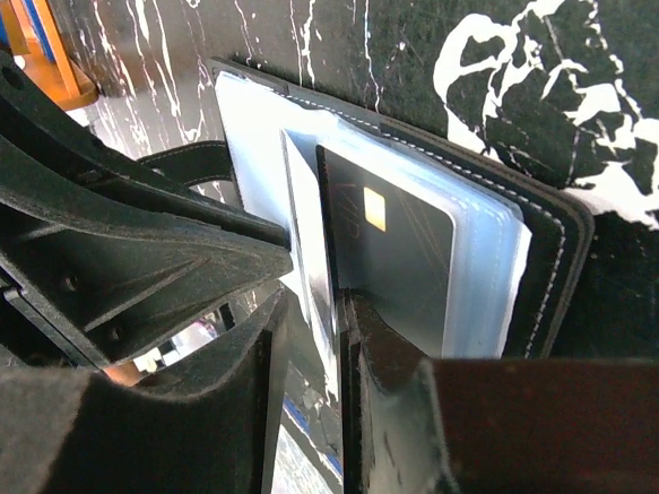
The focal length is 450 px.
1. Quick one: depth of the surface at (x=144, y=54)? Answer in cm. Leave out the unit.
26.5
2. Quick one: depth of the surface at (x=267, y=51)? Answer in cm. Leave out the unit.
15.2
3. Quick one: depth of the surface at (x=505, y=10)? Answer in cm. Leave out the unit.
8.0
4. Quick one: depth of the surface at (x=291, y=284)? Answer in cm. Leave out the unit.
21.3
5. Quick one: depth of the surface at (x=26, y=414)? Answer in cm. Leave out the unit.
3.2
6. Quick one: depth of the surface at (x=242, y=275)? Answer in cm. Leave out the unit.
17.7
